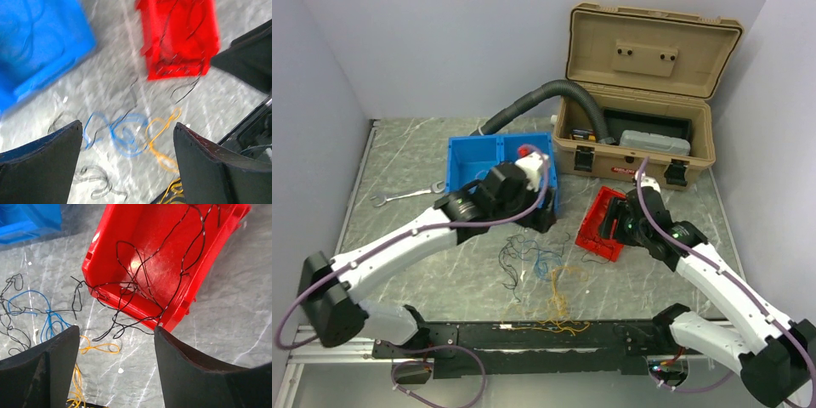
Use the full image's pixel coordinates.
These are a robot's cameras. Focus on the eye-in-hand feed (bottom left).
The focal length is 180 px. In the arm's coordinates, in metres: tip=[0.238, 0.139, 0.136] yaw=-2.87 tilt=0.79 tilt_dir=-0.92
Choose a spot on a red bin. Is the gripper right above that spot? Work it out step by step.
Red bin: pixel (130, 225)
Where the gripper would land: (142, 311)
Offset right in the picture ≈ -0.022 m
Offset up in the picture ≈ 0.106 m
Picture right, in the arm's axes = (cos(yaw), sin(yaw)) = (cos(-2.87), sin(-2.87)) = (-0.963, -0.268)
Picture up, in the arm's axes = (-sin(yaw), cos(yaw)) = (0.268, -0.963)
Move = offset right × picture right + offset up × picture up = -0.022 × (-0.963, -0.268) + 0.106 × (0.268, -0.963) = (0.050, -0.096) m
Goal = tip + move = (0.238, 0.139) + (0.050, -0.096) = (0.288, 0.043) m
Distance to move = √(0.050² + (-0.096)²) = 0.108 m
Lined up (within 0.02 m)? 0.108 ≥ 0.02, so no
